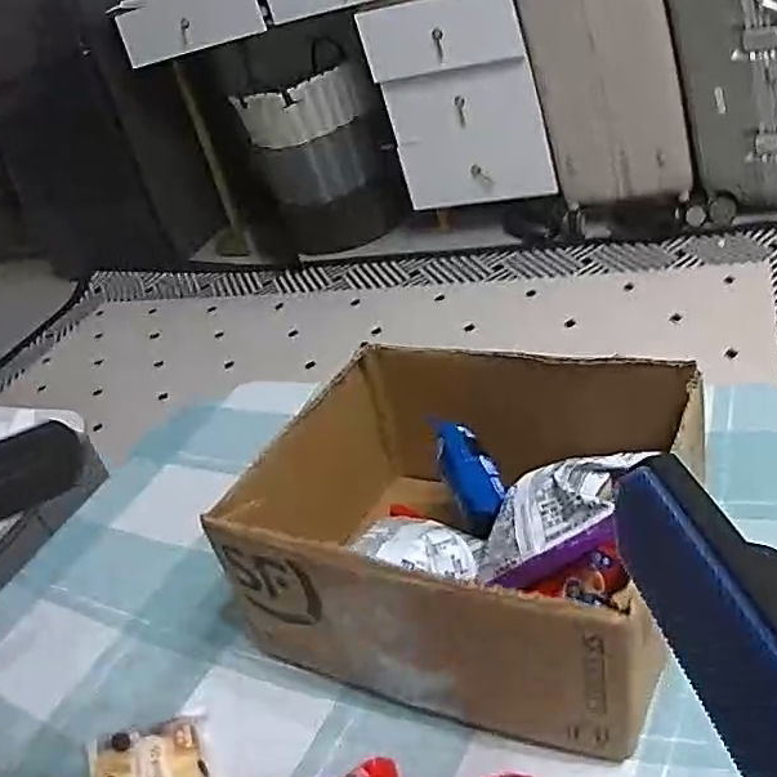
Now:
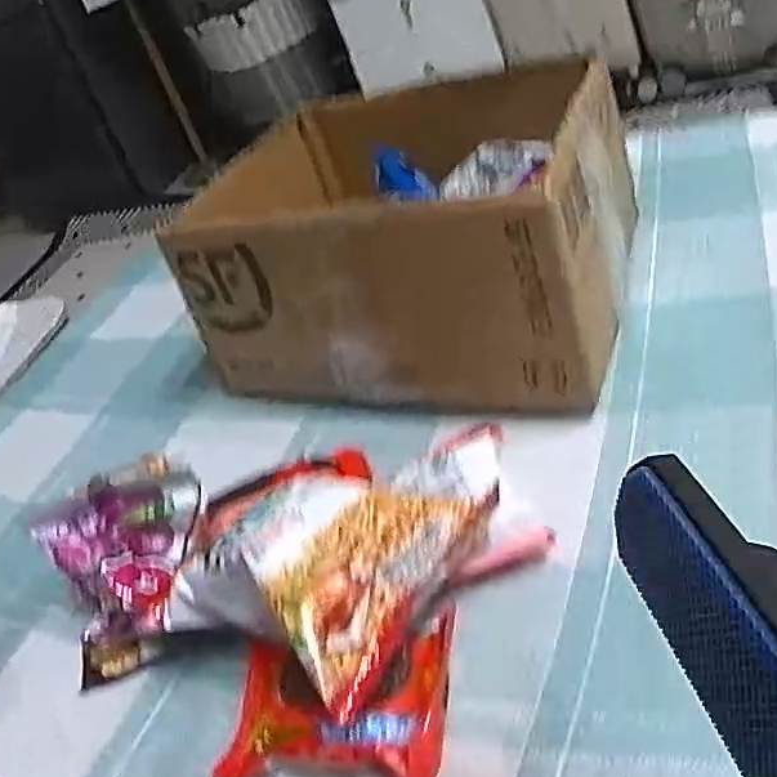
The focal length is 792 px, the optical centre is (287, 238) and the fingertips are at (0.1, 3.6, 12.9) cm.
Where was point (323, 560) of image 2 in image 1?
out of view
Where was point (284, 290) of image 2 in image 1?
[334, 608]
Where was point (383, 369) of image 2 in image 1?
[426, 688]
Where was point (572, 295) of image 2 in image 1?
[631, 672]
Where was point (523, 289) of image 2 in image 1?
[586, 678]
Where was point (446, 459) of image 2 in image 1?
out of view
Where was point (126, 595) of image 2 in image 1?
out of view
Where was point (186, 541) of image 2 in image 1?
out of view
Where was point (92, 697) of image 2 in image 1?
out of view
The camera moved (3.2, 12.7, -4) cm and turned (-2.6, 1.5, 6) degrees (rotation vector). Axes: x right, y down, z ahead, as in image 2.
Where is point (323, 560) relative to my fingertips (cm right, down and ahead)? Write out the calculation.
Match in image 1: out of view, so can't triangulate
Estimated depth ~ 23.5 cm
Right of the camera ~ 1.1 cm
Down from the camera ~ 10.2 cm
From the fingertips = (right, down, depth) - fingertips = (1.1, 10.2, 23.5) - (0.1, 3.6, 12.9) = (1.0, 6.6, 10.6) cm
Between the fingers? no
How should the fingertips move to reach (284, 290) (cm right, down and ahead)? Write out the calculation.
Match in image 1: (334, 608)
Lens distortion: too large to triangulate
Estimated depth ~ 38.3 cm
Right of the camera = (x - centre x) * depth / focal length = (284 - 287) * 38.3 / 792 = -0.1 cm
Down from the camera = (y - centre y) * depth / focal length = (290 - 238) * 38.3 / 792 = 2.5 cm
From the fingertips = (right, down, depth) - fingertips = (-0.1, 2.5, 38.3) - (0.1, 3.6, 12.9) = (-0.2, -1.1, 25.4) cm
Between the fingers? no
